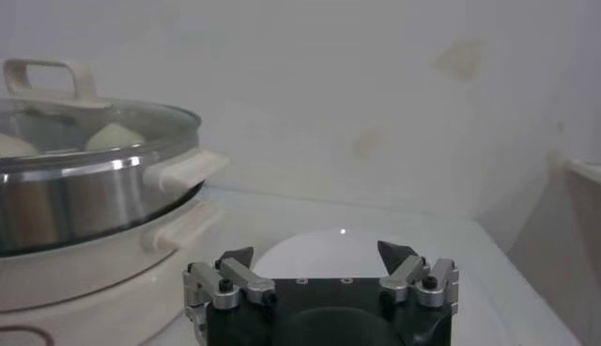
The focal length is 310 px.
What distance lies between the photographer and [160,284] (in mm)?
324

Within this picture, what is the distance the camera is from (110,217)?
0.257 meters

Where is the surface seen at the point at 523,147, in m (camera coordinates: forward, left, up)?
(0.616, -0.444, 0.064)

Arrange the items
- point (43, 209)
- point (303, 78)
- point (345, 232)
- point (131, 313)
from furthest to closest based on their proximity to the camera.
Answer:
point (303, 78) > point (345, 232) > point (131, 313) > point (43, 209)

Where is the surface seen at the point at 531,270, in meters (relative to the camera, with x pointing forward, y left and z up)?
(0.706, -0.529, -0.210)

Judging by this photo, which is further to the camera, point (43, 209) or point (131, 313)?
point (131, 313)

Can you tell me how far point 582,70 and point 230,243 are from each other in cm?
70.5

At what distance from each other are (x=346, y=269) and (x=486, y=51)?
47.1cm

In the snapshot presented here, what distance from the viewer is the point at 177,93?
0.654 m

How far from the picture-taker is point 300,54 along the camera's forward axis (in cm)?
60.2

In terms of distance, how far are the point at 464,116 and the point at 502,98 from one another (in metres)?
0.075

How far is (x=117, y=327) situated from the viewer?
29.7 cm

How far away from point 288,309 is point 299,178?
21.79 inches

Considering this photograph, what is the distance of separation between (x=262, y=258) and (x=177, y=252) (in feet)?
0.475

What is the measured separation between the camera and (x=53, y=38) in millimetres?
638

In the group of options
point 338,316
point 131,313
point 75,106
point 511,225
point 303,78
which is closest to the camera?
point 338,316

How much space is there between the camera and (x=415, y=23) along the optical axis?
56.2 cm

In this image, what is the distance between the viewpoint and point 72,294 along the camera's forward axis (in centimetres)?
26.1

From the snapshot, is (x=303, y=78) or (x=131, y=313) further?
(x=303, y=78)

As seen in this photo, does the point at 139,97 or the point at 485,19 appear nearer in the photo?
the point at 485,19

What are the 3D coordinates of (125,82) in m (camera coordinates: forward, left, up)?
(0.657, 0.380, 0.206)

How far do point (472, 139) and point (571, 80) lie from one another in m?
0.192

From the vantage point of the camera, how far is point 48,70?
2.178ft
